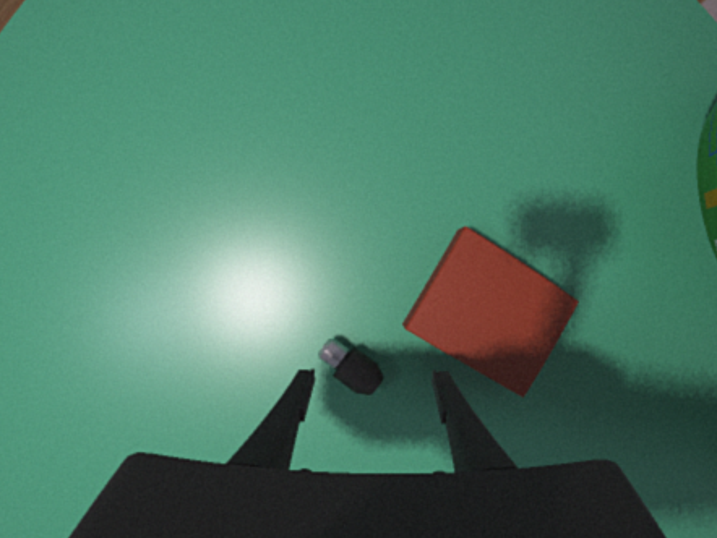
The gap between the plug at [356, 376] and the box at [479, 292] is 0.025 meters.
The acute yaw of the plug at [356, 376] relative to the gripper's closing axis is 37°.
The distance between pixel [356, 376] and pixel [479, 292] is 0.077 meters.
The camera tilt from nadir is 2°.
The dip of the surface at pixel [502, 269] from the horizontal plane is 0°.
